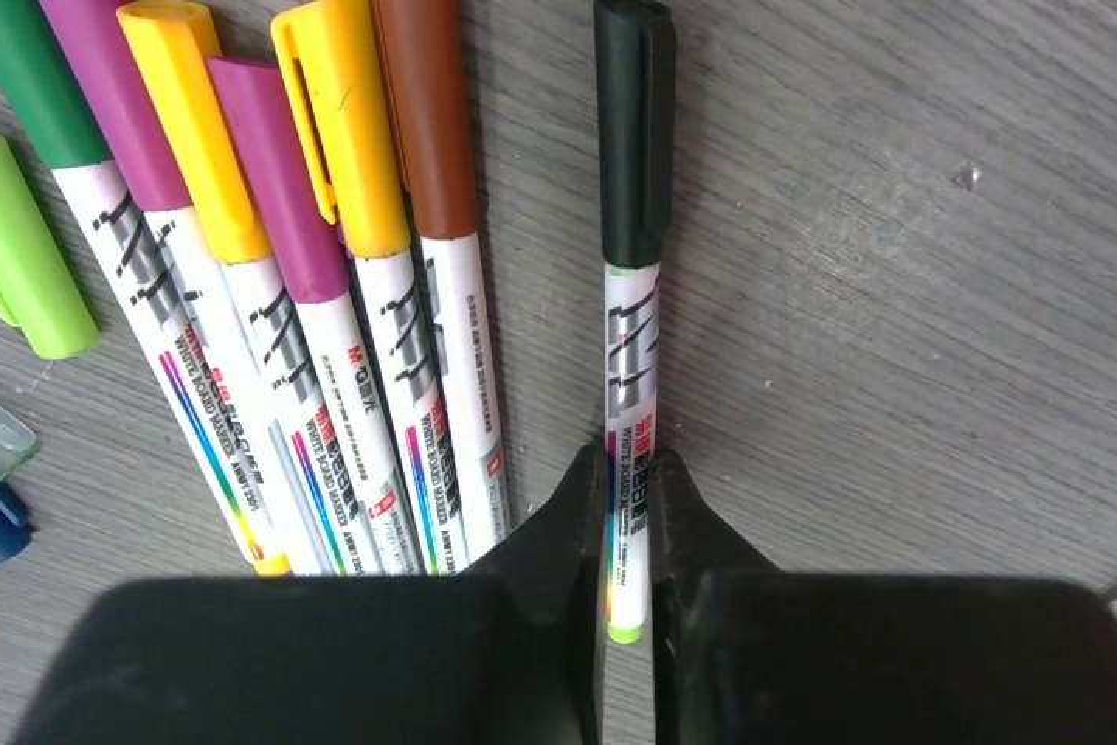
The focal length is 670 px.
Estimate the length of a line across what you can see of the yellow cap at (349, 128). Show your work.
Real span ≈ 1.5 cm
Edges: (299, 137), (386, 122)
Span in the image = √((386 − 299)² + (137 − 122)²) = 88 px
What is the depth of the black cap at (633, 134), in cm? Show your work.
Real span ≈ 1.2 cm
Edges: (599, 134), (672, 134)
Span in the image = 672 − 599 = 73 px
Distance from the camera = focal length × real span ÷ span in the image = 670 × 1.2 ÷ 73 = 11.0 cm
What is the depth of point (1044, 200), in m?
0.12
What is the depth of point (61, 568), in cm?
18.2
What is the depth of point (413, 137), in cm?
10.7
